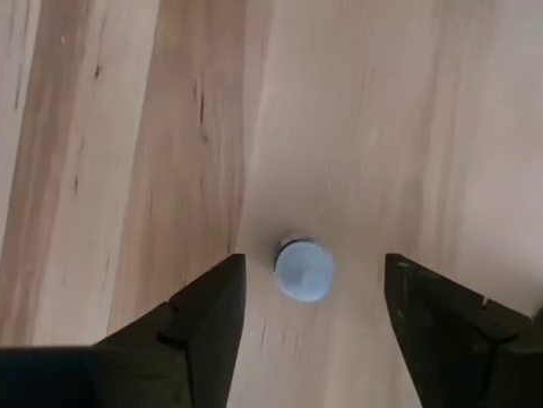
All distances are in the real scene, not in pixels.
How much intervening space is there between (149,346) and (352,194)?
10.5cm

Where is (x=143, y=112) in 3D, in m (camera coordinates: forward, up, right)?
(0.143, 0.035, -0.050)

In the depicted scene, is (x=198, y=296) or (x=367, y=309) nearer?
(x=198, y=296)

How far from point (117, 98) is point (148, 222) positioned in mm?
50

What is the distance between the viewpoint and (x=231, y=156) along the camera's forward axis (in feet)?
0.473

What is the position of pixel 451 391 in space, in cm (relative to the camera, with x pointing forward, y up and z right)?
(7.0, -3.7, 3.5)

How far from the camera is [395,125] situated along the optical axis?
145 millimetres

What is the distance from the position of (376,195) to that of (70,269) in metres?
0.123

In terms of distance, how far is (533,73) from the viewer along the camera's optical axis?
146 mm

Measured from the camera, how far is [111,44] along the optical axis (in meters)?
0.143

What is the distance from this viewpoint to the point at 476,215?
0.478ft

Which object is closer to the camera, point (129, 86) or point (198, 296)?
point (198, 296)

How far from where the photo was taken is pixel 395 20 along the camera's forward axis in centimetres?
14.5

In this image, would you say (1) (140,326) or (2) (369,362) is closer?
(1) (140,326)

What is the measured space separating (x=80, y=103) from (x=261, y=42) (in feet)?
0.243

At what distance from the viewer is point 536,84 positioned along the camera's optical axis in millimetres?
146

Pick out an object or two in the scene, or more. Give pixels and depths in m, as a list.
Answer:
- small bottle [304,270]: 0.105 m

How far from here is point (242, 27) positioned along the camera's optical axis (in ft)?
0.472
